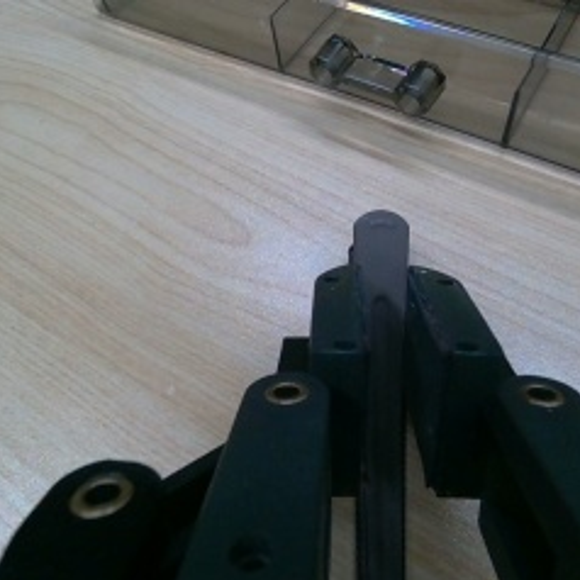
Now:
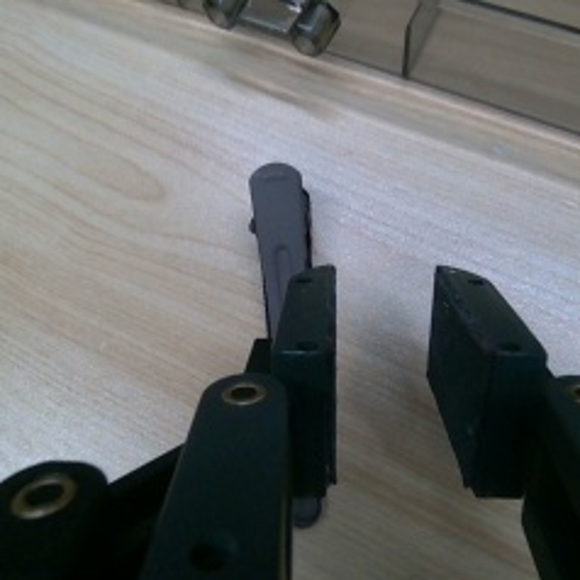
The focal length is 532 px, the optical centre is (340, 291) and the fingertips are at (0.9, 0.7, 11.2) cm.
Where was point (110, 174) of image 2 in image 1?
[197, 217]
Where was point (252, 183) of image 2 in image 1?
[355, 229]
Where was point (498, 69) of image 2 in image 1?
out of view
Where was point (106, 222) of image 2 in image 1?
[187, 263]
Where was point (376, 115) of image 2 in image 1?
[474, 179]
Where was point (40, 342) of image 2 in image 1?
[103, 380]
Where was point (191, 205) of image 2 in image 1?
[276, 252]
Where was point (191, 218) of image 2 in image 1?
[275, 264]
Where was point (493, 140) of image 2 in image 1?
out of view
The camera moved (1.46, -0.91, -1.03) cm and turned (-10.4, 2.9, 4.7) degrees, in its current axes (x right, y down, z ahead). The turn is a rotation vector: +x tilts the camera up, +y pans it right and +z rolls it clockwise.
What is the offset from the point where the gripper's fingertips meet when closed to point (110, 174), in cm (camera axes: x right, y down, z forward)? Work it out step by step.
Same point in image 1: (197, 217)
Lens distortion: small
Corrected for the turn = (197, 217) rotated by (10.4, -2.9, -4.7) degrees = (151, 127)
Parallax in y = 127 - 174 = -47 px
Pixels from centre = 127 - 291 = -164 px
Depth = (focal length * move down - pixels from centre * move ahead) / parallax = (532 * (-0.91) - (-164) * (-1.03)) / (-47) = (-484.12 - 168.92) / (-47) = -653.04 / (-47) = 13.9 cm
Right of the camera = (x - centre x) * depth / focal length = (110 - 340) * 13.9 / 532 = -6.0 cm
Down from the camera = (y - centre y) * depth / focal length = (174 - 291) * 13.9 / 532 = -3.1 cm
Offset = (right, down, depth) - fingertips = (-6.0, -3.1, 13.9) - (0.9, 0.7, 11.2) = (-6.9, -3.8, 2.7) cm
If I closed now, would that point be between the fingertips? no
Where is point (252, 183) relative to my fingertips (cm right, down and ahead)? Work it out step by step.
Same point in image 1: (355, 229)
Lens distortion: small
Corrected for the turn = (355, 229) rotated by (10.4, -2.9, -4.7) degrees = (319, 128)
Parallax in x = 319 - 252 = 67 px
Pixels from centre = 319 - 340 = -21 px
Depth = (focal length * move right - pixels from centre * move ahead) / parallax = (532 * 1.46 - (-21) * (-1.03)) / 67 = (776.72 - 21.63) / 67 = 755.09 / 67 = 11.3 cm
Right of the camera = (x - centre x) * depth / focal length = (252 - 340) * 11.3 / 532 = -1.9 cm
Down from the camera = (y - centre y) * depth / focal length = (183 - 291) * 11.3 / 532 = -2.3 cm
Offset = (right, down, depth) - fingertips = (-1.9, -2.3, 11.3) - (0.9, 0.7, 11.2) = (-2.8, -3.0, 0.1) cm
If I closed now, would that point be between the fingertips? no
